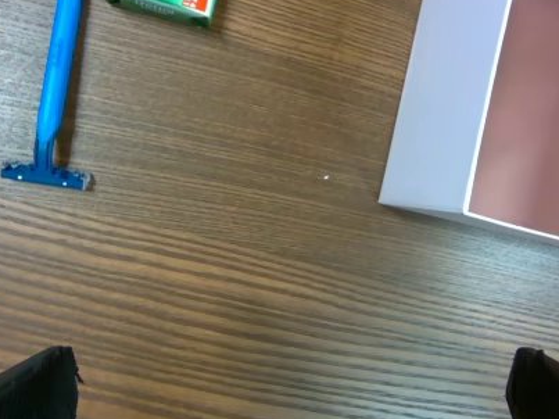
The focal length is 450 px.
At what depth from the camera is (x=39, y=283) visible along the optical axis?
0.254 metres

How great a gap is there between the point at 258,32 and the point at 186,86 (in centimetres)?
5.5

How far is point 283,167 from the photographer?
0.917ft

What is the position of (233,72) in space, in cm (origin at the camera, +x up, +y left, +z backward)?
(8.2, 2.7, -27.0)

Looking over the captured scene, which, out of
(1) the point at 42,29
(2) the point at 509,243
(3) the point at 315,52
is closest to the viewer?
(1) the point at 42,29

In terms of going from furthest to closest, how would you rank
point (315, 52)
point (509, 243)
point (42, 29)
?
point (509, 243) > point (315, 52) > point (42, 29)

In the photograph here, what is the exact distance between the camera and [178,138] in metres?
0.265

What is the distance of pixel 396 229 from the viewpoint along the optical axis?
0.976 feet

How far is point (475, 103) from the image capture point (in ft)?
0.697

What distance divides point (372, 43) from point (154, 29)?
0.439 ft

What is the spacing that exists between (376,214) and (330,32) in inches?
4.68

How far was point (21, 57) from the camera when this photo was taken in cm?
24.6

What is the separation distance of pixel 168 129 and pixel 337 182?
108 mm

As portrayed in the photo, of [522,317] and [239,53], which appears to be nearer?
[239,53]

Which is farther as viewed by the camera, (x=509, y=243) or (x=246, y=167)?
(x=509, y=243)

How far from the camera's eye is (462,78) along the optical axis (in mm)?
228

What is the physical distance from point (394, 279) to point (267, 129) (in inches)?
5.12

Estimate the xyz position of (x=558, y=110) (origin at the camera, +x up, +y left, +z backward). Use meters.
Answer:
(0.072, -0.203, -0.319)

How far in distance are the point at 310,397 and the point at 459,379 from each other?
11.1 centimetres

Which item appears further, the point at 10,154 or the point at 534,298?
the point at 534,298

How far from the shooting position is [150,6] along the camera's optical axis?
245 mm

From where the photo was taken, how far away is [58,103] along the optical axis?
24.0cm

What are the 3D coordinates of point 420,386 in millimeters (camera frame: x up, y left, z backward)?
(-123, -99, -309)
